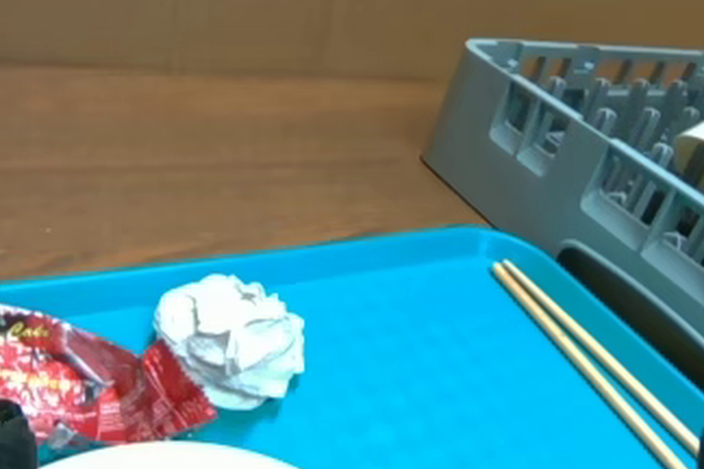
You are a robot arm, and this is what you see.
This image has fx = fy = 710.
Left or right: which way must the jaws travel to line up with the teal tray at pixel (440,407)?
Right.
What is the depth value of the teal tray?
Roughly 34.7 centimeters.
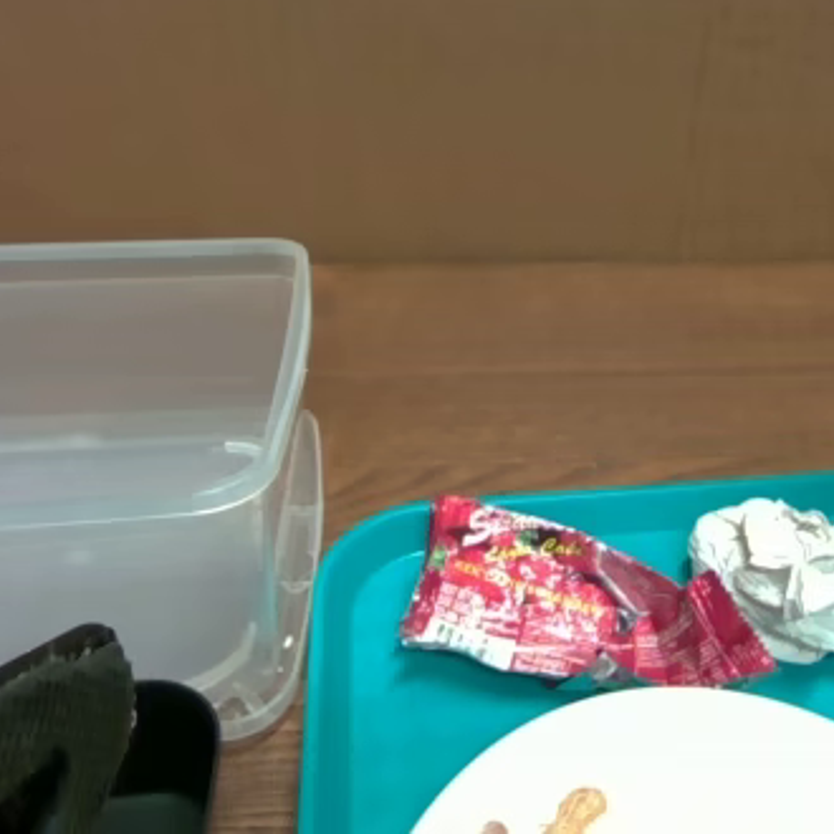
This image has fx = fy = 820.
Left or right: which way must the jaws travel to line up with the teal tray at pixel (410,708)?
Left.
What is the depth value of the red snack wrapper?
Roughly 30.5 centimeters.
